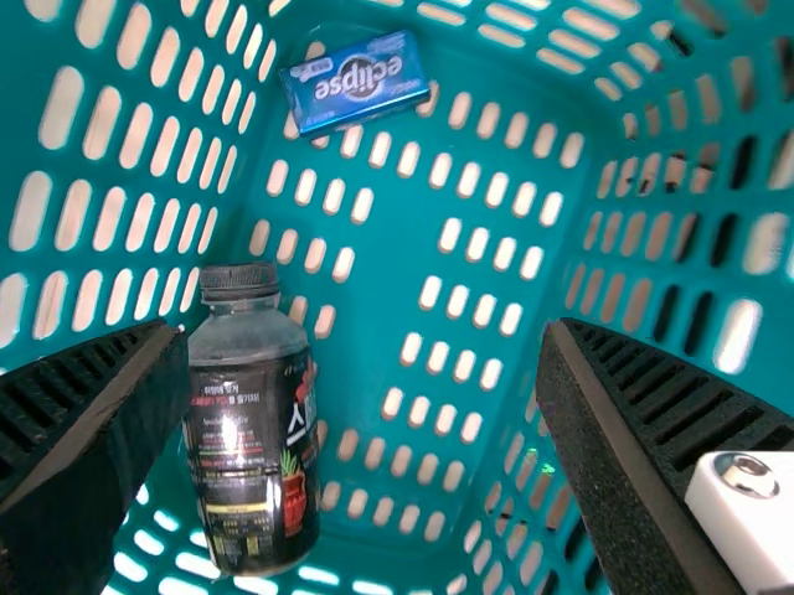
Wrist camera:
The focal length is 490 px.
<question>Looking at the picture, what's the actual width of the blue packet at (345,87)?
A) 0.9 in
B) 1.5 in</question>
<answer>B)</answer>
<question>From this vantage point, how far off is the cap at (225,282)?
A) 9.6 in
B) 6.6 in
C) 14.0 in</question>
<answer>A)</answer>
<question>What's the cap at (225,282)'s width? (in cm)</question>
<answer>1.8 cm</answer>
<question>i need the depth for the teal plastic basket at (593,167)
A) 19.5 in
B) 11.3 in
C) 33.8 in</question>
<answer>B)</answer>
